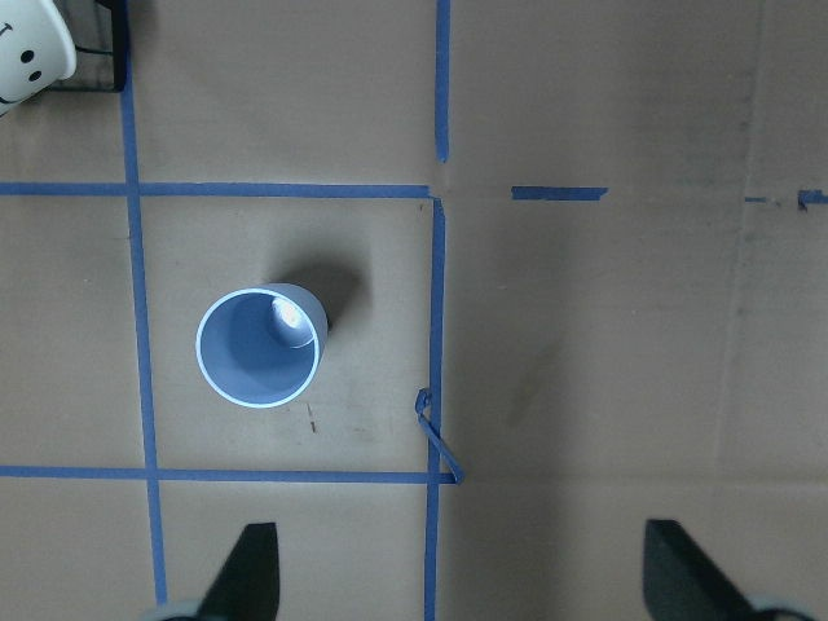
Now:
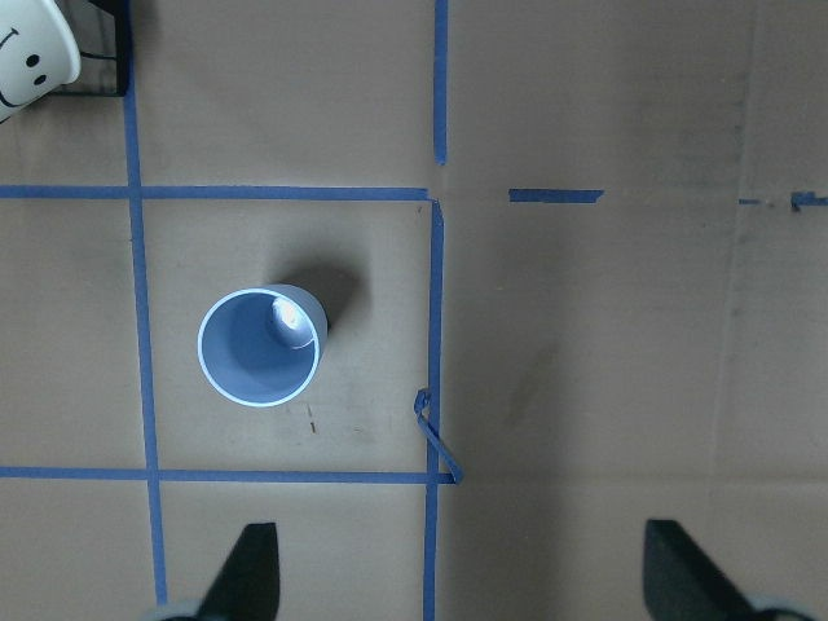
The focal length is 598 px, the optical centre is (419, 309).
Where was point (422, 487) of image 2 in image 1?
[423, 486]
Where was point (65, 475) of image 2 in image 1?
[63, 474]
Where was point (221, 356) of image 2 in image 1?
[220, 356]
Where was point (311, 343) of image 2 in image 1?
[311, 342]
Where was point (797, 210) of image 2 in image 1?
[804, 208]
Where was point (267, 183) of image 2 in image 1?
[266, 180]
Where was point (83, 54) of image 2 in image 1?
[79, 50]
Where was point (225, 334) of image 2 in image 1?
[224, 334]
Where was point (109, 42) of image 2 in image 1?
[105, 36]
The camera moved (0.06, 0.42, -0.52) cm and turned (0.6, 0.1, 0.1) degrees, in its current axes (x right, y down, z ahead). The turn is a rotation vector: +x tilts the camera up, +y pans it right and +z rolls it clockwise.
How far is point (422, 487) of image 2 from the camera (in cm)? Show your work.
Same point in image 1: (423, 486)
Lens distortion: small
Corrected for the turn = (423, 486) rotated by (-0.6, -0.1, -0.1) degrees = (422, 493)
Parallax in y = 493 - 487 = 6 px, too small to triangulate
Depth: about 51.2 cm
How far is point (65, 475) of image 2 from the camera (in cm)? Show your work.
Same point in image 1: (63, 474)
Lens distortion: small
Corrected for the turn = (63, 474) rotated by (-0.6, -0.1, -0.1) degrees = (61, 482)
Parallax in y = 482 - 475 = 7 px, too small to triangulate
Depth: about 51.2 cm
